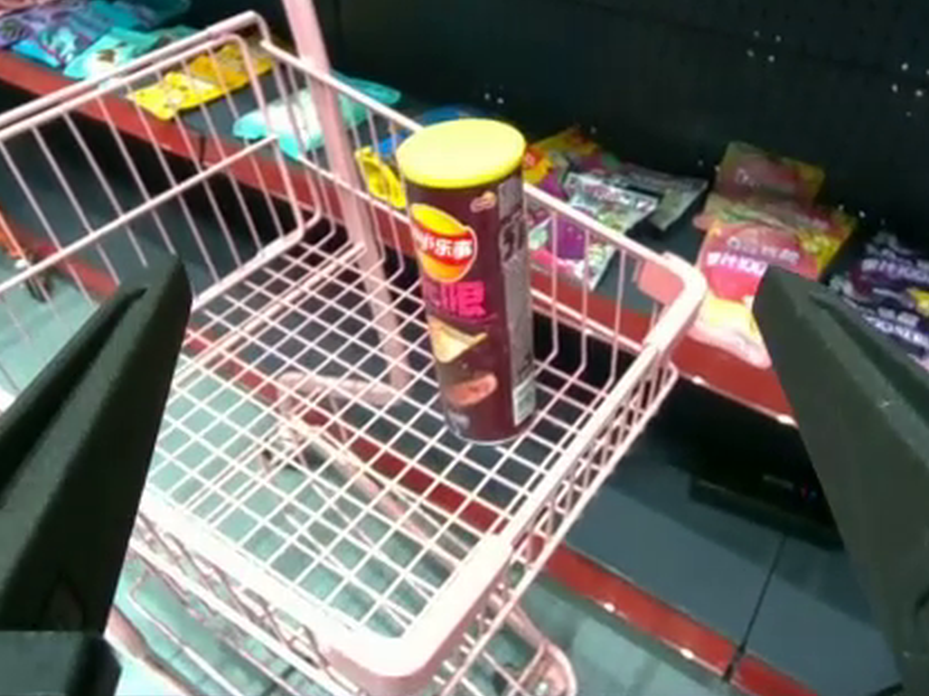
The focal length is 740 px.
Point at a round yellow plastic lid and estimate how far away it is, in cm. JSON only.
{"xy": [460, 153], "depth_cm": 39.1}
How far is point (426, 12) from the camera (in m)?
1.014
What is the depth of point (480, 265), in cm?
40.3
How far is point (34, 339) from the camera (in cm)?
146.6
